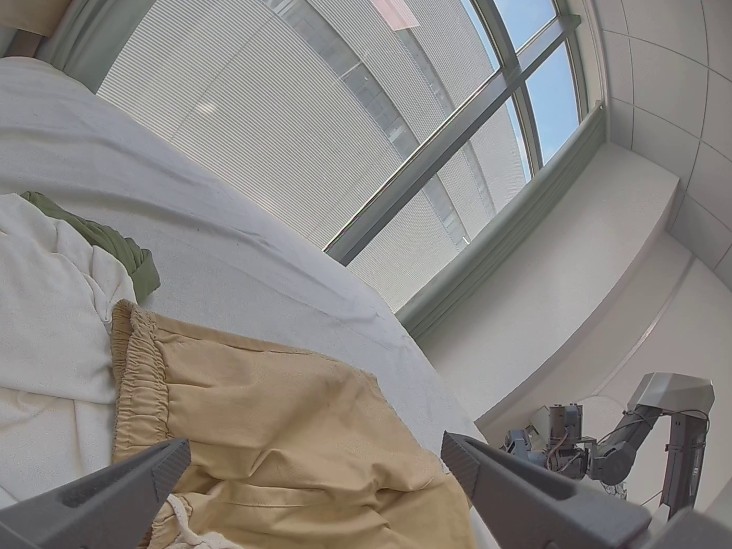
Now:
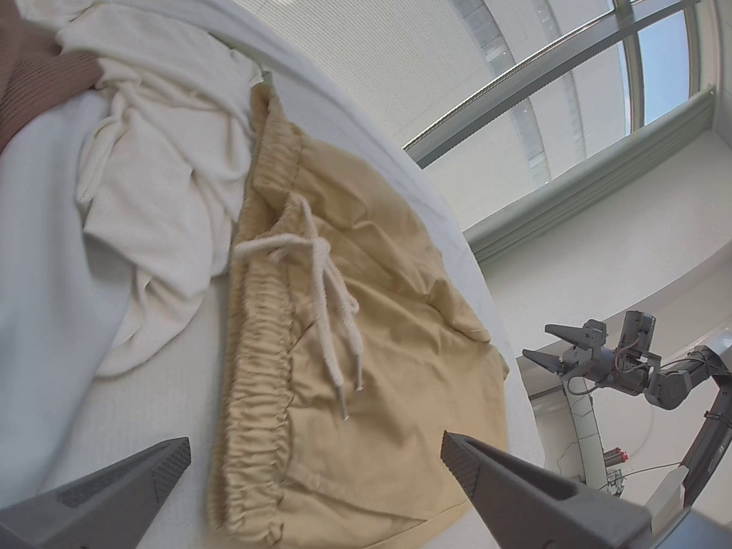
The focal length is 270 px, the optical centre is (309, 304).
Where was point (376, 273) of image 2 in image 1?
[293, 499]
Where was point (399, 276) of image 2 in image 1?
[323, 487]
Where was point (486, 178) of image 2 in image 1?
[408, 258]
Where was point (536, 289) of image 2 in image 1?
[479, 347]
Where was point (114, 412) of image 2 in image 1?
out of view
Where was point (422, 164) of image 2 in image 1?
[346, 261]
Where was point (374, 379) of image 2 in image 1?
out of view
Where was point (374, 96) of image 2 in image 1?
[290, 204]
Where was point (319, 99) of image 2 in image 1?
[223, 241]
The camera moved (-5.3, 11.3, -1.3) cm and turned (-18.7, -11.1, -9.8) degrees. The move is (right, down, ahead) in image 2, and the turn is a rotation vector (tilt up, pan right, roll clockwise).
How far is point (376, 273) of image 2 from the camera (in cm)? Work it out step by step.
Match in image 1: (293, 499)
Lens distortion: too large to triangulate
Depth by eye ≈ 23.6 cm
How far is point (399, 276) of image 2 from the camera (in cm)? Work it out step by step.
Match in image 1: (323, 487)
Lens distortion: too large to triangulate
Depth by eye ≈ 24.6 cm
